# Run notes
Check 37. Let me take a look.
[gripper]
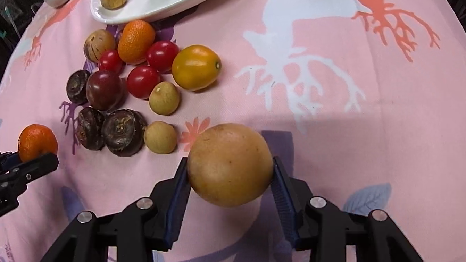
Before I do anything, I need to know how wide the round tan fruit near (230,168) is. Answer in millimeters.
roughly 44 mm
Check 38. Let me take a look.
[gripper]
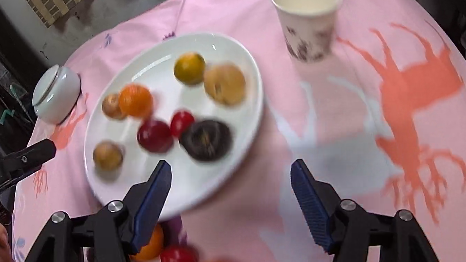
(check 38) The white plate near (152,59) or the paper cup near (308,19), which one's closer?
The paper cup is the nearer one.
